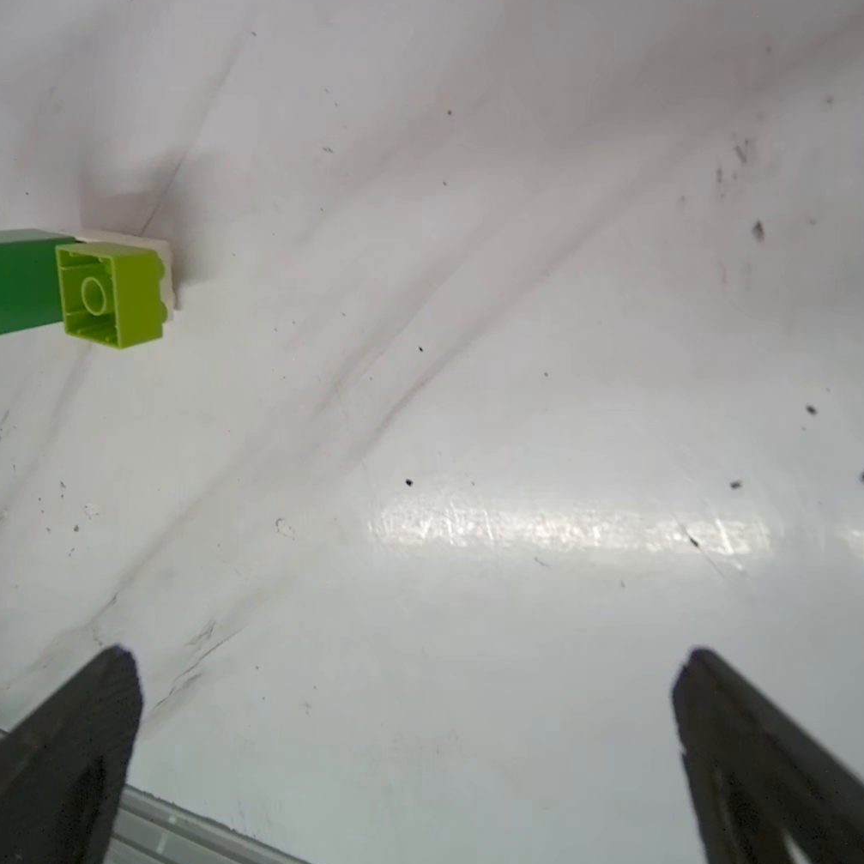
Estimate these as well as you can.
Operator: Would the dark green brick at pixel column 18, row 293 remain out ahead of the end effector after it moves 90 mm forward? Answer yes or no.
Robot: yes
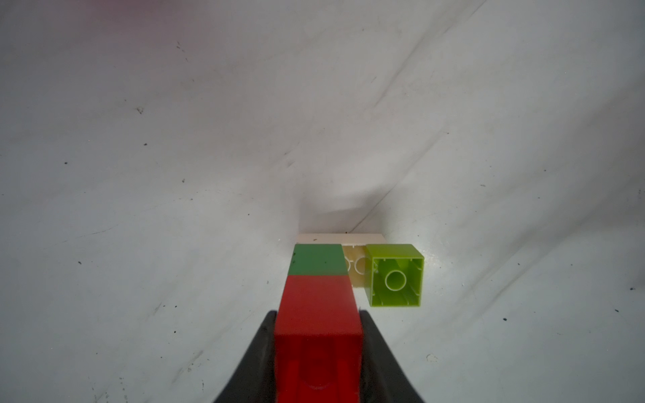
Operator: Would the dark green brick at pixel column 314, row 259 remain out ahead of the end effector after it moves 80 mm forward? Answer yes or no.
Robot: no
